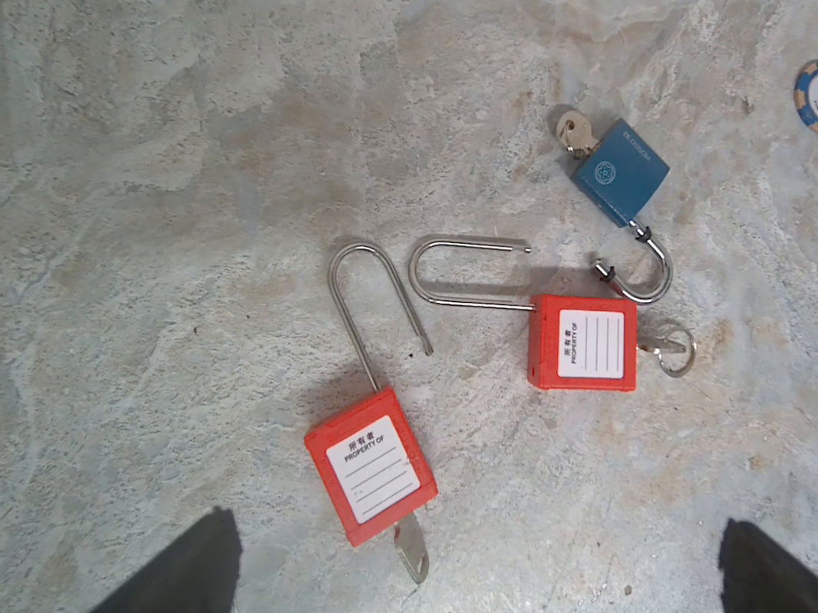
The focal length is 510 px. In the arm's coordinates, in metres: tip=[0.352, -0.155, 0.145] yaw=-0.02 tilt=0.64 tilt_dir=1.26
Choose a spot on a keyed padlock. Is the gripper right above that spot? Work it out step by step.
Keyed padlock: pixel (370, 466)
Spot straight below the gripper: (413, 422)
Gap right in the image: about -0.017 m
Gap up in the image: about -0.014 m
Image right, in the arm's axes = (cos(yaw), sin(yaw)) = (cos(-0.02), sin(-0.02)) = (1.000, -0.020)
Image up, in the arm's axes = (-sin(yaw), cos(yaw)) = (0.020, 1.000)
Move = gap right * image right + gap up * image up = -0.017 * (1.000, -0.020) + (-0.014) * (0.020, 1.000) = (-0.017, -0.014) m
New position = tip + move = (0.352, -0.155) + (-0.017, -0.014) = (0.335, -0.169) m
Distance to move = sqrt((-0.017)^2 + (-0.014)^2) = 0.022 m
Lined up (within 0.02 m)? 0.022 >= 0.02, so no
